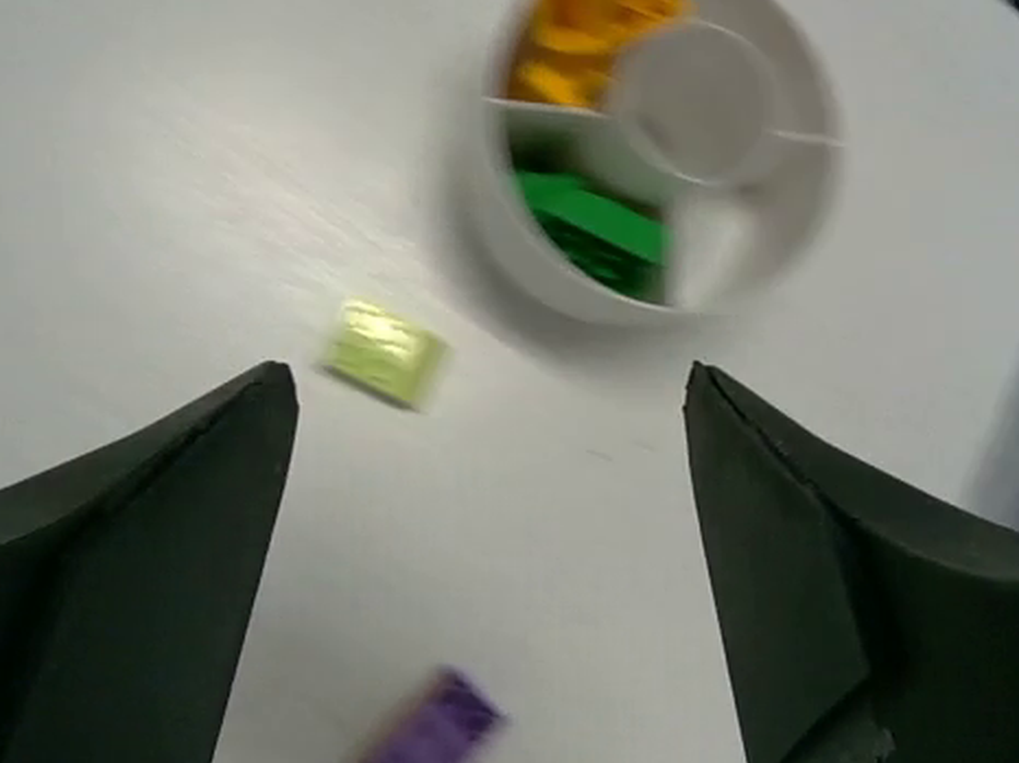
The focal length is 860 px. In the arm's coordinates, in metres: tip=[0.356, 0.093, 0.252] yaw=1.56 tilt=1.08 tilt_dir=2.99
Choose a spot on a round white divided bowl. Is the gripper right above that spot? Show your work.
Round white divided bowl: at (711, 130)
Going straight down, the gripper lands at: (369, 418)
Error right in the picture ≈ 0.117 m
Error up in the picture ≈ 0.108 m
Picture right, in the arm's axes = (cos(yaw), sin(yaw)) = (cos(1.56), sin(1.56)) = (0.011, 1.000)
Picture up, in the arm's axes = (-sin(yaw), cos(yaw)) = (-1.000, 0.011)
Move = error right * picture right + error up * picture up = 0.117 * (0.011, 1.000) + 0.108 * (-1.000, 0.011) = (-0.107, 0.118) m
New position = tip + move = (0.356, 0.093) + (-0.107, 0.118) = (0.249, 0.211) m
Distance to move = sqrt((-0.107)^2 + 0.118^2) = 0.159 m
Lined up (within 0.02 m)? 0.159 >= 0.02, so no
